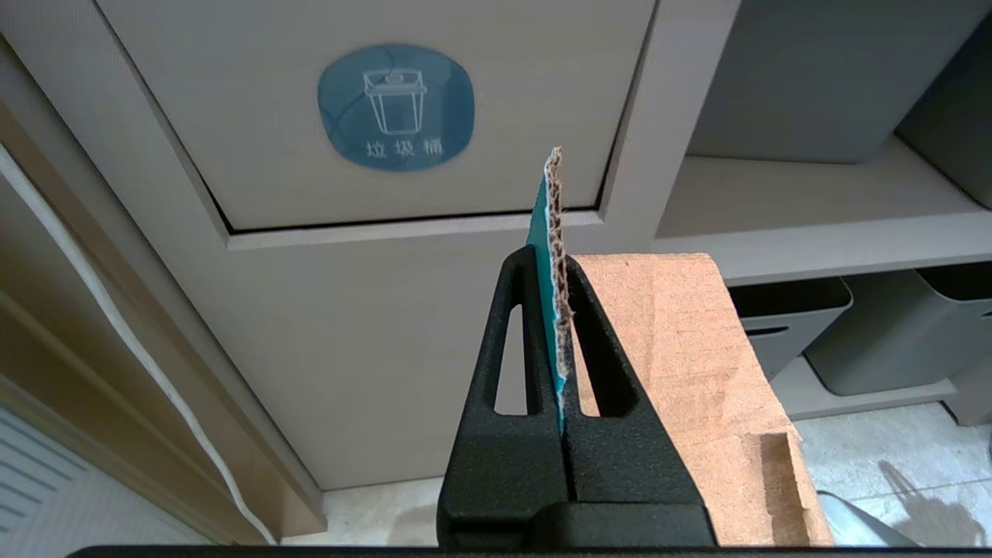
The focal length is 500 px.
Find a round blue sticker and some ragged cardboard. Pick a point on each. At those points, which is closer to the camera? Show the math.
Round blue sticker: at (394, 91), depth ≈ 31.8 cm
Ragged cardboard: at (663, 291), depth ≈ 15.8 cm
Compare the depths: 15.8 < 31.8
Answer: ragged cardboard
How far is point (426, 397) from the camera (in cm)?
61.8
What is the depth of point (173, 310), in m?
0.442
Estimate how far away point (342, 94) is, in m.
0.316
